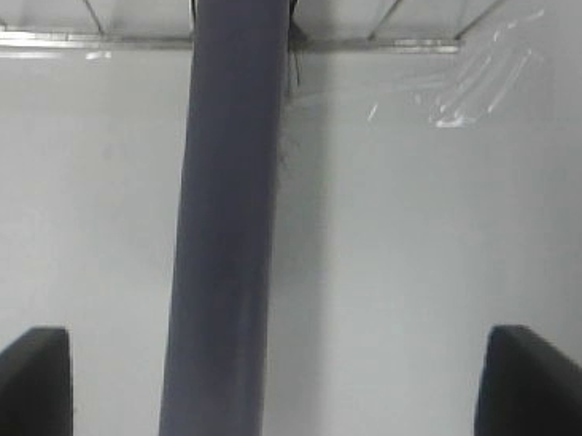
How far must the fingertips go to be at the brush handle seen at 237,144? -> 12.8 centimetres
